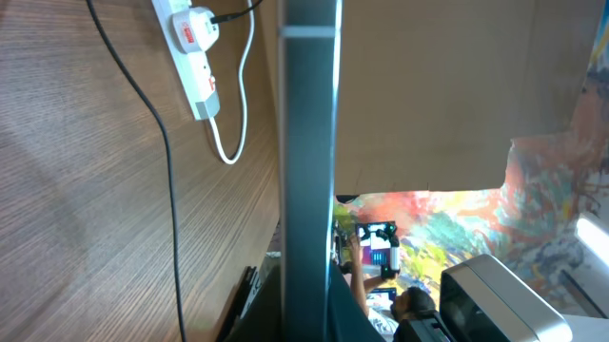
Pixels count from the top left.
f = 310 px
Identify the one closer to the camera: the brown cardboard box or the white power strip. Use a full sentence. Depth-wise, of the brown cardboard box and the white power strip, the nearer is the white power strip.
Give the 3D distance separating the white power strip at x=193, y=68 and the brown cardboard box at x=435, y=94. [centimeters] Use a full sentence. Taking depth into account, the white power strip at x=193, y=68 and the brown cardboard box at x=435, y=94 are 61 cm apart.
